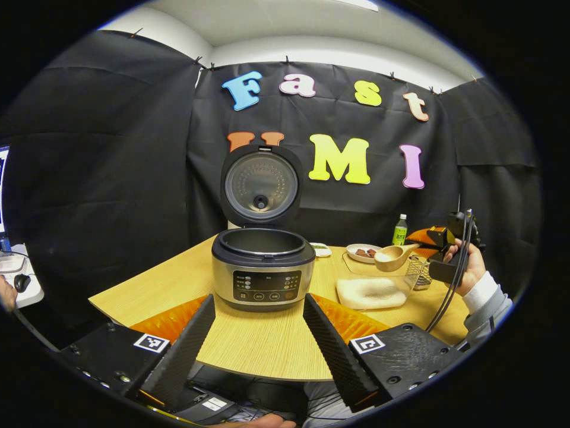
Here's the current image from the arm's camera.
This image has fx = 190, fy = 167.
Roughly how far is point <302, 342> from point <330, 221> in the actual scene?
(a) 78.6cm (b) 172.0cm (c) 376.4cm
(a) 78.6cm
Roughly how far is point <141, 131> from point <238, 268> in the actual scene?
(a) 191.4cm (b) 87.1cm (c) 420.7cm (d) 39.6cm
(b) 87.1cm
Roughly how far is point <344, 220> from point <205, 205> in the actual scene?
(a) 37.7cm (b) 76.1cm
(b) 76.1cm
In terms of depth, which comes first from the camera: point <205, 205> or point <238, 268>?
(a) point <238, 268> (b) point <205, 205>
(a) point <238, 268>
